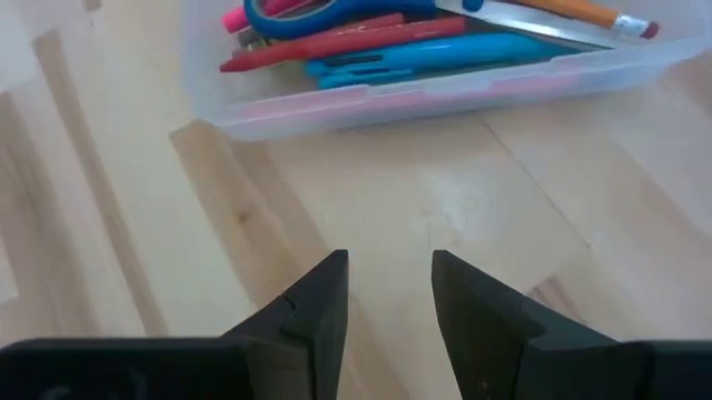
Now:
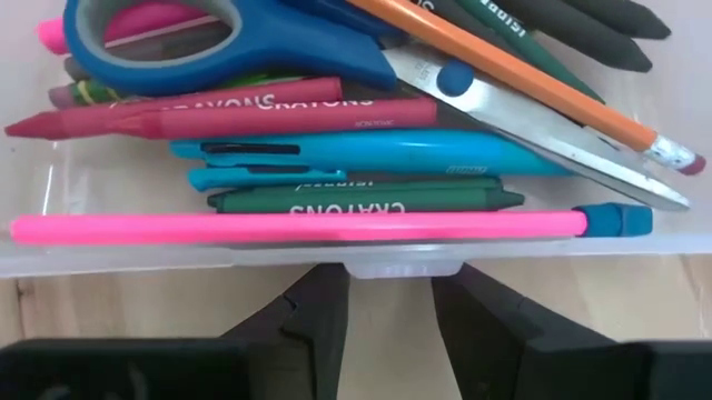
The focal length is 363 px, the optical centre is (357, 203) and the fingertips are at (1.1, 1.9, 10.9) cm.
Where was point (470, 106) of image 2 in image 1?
[484, 15]
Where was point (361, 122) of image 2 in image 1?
[417, 34]
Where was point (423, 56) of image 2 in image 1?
out of view
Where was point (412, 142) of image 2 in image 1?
[452, 44]
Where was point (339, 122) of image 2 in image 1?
[405, 36]
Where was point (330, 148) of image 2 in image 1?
[401, 54]
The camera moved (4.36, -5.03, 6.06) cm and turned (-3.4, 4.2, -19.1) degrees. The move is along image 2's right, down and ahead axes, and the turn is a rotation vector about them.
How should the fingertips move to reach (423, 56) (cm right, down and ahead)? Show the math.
Same point in image 1: out of view, so can't triangulate
Depth: about 10.0 cm
Right of the camera = (x - centre x) * depth / focal length = (423 - 357) * 10.0 / 363 = 1.8 cm
Down from the camera = (y - centre y) * depth / focal length = (56 - 203) * 10.0 / 363 = -4.0 cm
From the fingertips = (right, down, depth) - fingertips = (1.8, -4.0, 10.0) - (1.1, 1.9, 10.9) = (0.7, -5.9, -0.9) cm
Between the fingers? no
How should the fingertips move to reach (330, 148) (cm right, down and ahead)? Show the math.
Same point in image 1: (401, 54)
Lens distortion: small
Without the rotation = (401, 54) rotated by (3.4, -4.2, 19.1) degrees = (426, 49)
Disparity in y = 49 - 148 = -99 px
Pixels from centre = 49 - 203 = -154 px
Depth = (focal length * move down - pixels from centre * move ahead) / disparity = (363 * (-5.03) - (-154) * 6.06) / (-99) = (-1825.89 - (-933.24)) / (-99) = -892.65 / (-99) = 9.0 cm
Right of the camera = (x - centre x) * depth / focal length = (330 - 357) * 9.0 / 363 = -0.7 cm
Down from the camera = (y - centre y) * depth / focal length = (148 - 203) * 9.0 / 363 = -1.4 cm
From the fingertips = (right, down, depth) - fingertips = (-0.7, -1.4, 9.0) - (1.1, 1.9, 10.9) = (-1.8, -3.3, -1.9) cm
Between the fingers? no
